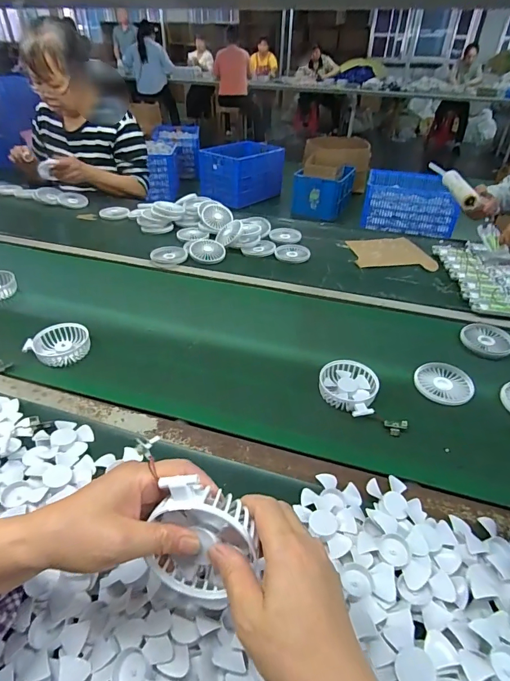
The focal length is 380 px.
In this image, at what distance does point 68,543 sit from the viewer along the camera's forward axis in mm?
252

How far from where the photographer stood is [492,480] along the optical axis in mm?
501

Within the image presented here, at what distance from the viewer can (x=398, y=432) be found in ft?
1.807

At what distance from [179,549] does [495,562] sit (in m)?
0.312

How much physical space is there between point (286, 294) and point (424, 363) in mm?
325

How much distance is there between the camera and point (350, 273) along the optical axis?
3.054ft

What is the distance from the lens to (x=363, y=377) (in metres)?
0.617

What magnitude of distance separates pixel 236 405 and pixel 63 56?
1410 millimetres

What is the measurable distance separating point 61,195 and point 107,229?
0.957ft

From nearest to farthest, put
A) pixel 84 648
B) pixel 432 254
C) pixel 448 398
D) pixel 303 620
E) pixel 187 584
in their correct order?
pixel 303 620, pixel 187 584, pixel 84 648, pixel 448 398, pixel 432 254

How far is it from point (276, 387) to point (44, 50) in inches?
51.71

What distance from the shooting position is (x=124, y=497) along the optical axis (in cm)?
27.0

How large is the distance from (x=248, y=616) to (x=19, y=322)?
28.99 inches

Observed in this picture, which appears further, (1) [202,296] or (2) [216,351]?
(1) [202,296]

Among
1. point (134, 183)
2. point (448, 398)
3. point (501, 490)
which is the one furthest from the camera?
point (134, 183)

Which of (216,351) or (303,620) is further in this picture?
(216,351)

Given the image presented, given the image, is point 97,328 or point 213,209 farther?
point 213,209

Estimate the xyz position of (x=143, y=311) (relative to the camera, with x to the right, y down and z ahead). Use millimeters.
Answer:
(-228, -59, 784)

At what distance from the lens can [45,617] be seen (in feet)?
1.147

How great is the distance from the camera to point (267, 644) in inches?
8.50

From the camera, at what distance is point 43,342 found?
0.682 m

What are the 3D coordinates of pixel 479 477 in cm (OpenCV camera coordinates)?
(29.7, 18.1, 50.5)

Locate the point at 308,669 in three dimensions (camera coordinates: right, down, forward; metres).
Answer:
(0.029, 0.174, 0.202)
